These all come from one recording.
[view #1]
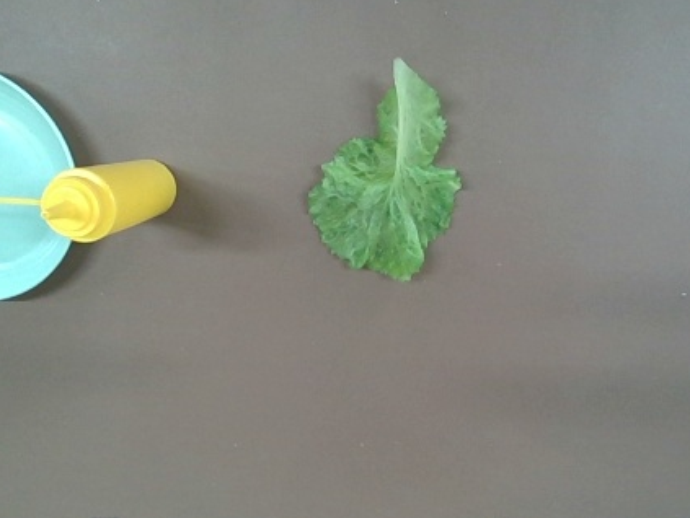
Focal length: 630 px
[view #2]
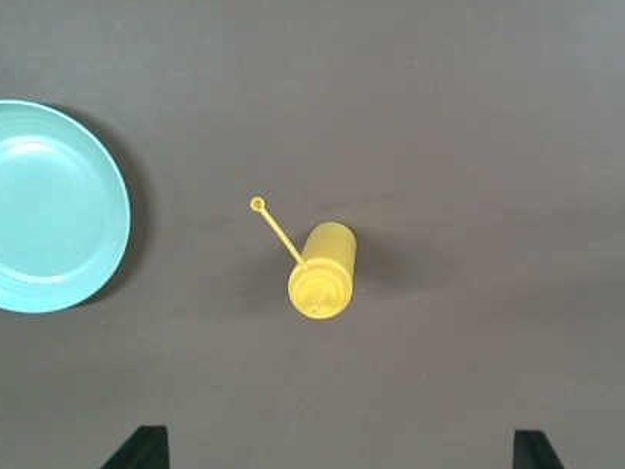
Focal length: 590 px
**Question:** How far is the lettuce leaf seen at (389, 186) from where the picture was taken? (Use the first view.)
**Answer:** 0.522 metres or so.

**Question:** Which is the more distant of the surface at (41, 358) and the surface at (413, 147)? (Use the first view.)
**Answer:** The surface at (41, 358) is more distant.

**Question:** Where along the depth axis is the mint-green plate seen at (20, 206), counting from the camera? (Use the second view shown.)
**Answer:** Looks like 0.594 metres.

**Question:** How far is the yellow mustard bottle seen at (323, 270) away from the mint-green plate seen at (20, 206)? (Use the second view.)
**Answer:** Straight line: 0.331 metres.

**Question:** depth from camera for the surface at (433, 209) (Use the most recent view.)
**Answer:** It's about 0.560 metres away.

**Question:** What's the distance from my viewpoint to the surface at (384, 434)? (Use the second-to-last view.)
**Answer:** I'd say 0.581 metres.

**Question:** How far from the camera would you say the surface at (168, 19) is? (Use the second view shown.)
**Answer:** I'd estimate 0.548 metres.

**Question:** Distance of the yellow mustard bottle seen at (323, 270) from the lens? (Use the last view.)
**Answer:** Estimated at 0.433 metres.

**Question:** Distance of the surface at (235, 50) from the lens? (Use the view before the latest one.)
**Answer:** I'd say 0.525 metres.

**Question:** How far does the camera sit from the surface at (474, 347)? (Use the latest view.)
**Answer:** Approximately 0.586 metres.

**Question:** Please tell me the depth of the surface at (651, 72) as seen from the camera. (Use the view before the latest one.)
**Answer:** Depth: 0.507 metres.

